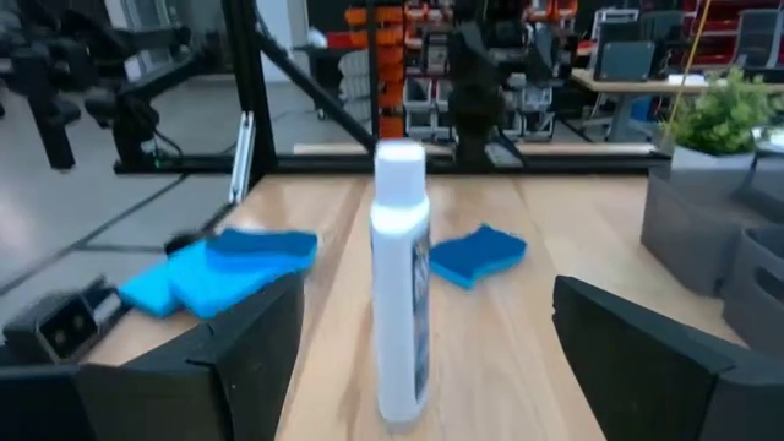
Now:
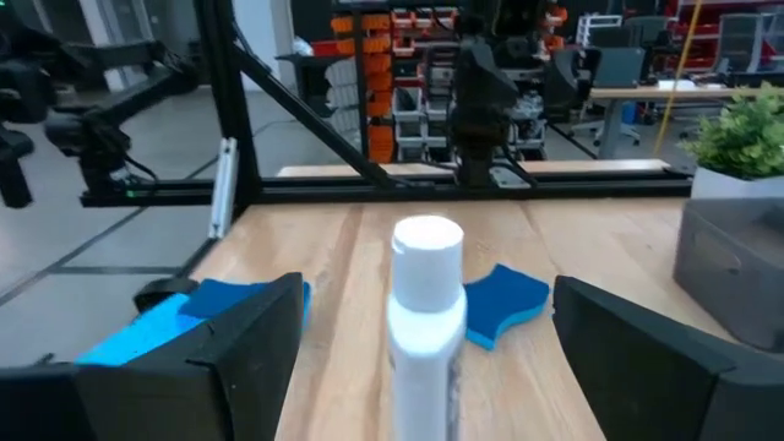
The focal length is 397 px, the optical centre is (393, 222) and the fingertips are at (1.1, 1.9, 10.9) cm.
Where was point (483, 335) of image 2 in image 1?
[463, 277]
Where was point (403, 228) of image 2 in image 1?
[384, 151]
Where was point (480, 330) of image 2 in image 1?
[461, 273]
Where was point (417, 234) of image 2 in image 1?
[394, 153]
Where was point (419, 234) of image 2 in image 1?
[396, 153]
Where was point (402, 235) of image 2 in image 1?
[383, 154]
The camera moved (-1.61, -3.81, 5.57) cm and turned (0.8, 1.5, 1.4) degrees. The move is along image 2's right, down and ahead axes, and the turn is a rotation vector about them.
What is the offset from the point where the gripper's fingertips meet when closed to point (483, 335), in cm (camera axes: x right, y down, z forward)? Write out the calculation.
Match in image 1: (463, 277)
Lens distortion: small
Corrected for the turn = (463, 277) rotated by (-0.8, -1.5, -1.4) degrees = (454, 281)
Shift in y = 281 - 335 = -54 px
Pixels from centre = 281 - 222 = 59 px
Depth = (focal length × move down - pixels from centre × move ahead) / shift = (397 × (-3.81) - 59 × 5.57) / (-54) = (-1512.57 - 328.63) / (-54) = -1841.2 / (-54) = 34.1 cm
Right of the camera = (x - centre x) × depth / focal length = (483 - 393) × 34.1 / 397 = 7.7 cm
Down from the camera = (y - centre y) × depth / focal length = (335 - 222) × 34.1 / 397 = 9.7 cm
From the fingertips = (right, down, depth) - fingertips = (7.7, 9.7, 34.1) - (1.1, 1.9, 10.9) = (6.6, 7.8, 23.2) cm
Is that point where the fingertips would close? no
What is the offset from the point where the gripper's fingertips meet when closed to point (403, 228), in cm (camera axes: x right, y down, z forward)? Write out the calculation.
Match in image 1: (384, 151)
Lens distortion: small
Corrected for the turn = (384, 151) rotated by (-0.8, -1.5, -1.4) degrees = (372, 157)
Shift in y = 157 - 228 = -71 px
Pixels from centre = 157 - 222 = -65 px
Depth = (focal length × move down - pixels from centre × move ahead) / shift = (397 × (-3.81) - (-65) × 5.57) / (-71) = (-1512.57 - (-362.05)) / (-71) = -1150.52 / (-71) = 16.2 cm
Right of the camera = (x - centre x) × depth / focal length = (403 - 393) × 16.2 / 397 = 0.4 cm
Down from the camera = (y - centre y) × depth / focal length = (228 - 222) × 16.2 / 397 = 0.2 cm
From the fingertips = (right, down, depth) - fingertips = (0.4, 0.2, 16.2) - (1.1, 1.9, 10.9) = (-0.7, -1.7, 5.3) cm
Is that point where the fingertips would close? no
